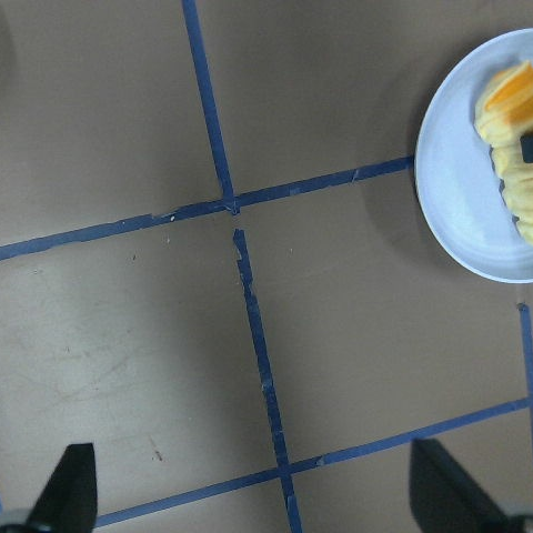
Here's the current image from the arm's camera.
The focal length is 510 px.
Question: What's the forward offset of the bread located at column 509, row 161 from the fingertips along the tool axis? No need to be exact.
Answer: 0.27 meters.

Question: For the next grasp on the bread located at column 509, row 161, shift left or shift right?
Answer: Right.

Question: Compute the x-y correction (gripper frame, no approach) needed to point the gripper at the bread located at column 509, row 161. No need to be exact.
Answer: 0.23 meters to the right, then 0.11 meters up.

